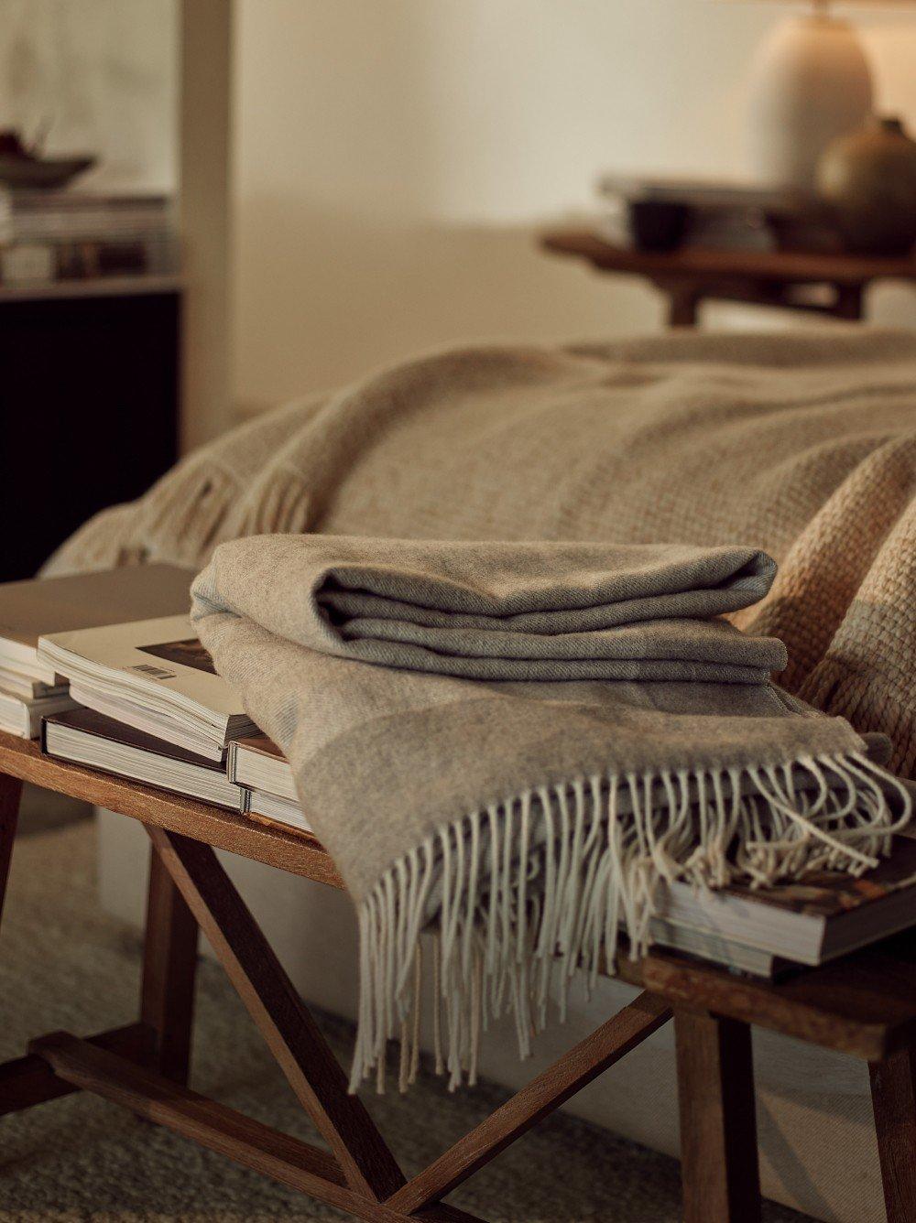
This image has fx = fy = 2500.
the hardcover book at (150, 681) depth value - 2.3 m
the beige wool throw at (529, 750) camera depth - 2.0 m
